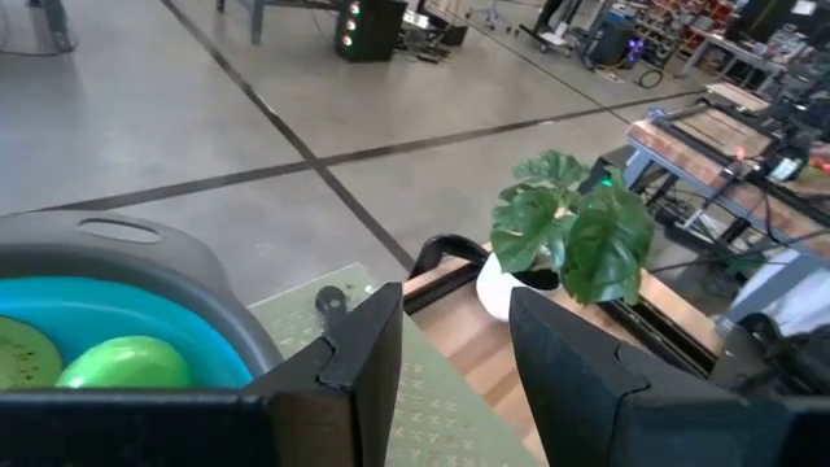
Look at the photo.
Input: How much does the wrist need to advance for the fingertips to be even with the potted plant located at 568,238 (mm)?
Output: Approx. 281 mm
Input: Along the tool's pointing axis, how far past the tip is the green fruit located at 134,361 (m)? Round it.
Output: Approx. 0.04 m
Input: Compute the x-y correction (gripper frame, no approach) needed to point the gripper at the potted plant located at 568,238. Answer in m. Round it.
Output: 0.13 m to the right, then 0.08 m down
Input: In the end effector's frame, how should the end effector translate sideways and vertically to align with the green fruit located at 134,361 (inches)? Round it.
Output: 5 in to the left, then 2 in down
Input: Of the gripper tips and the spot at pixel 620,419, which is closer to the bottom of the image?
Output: The spot at pixel 620,419
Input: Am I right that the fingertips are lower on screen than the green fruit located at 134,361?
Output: No
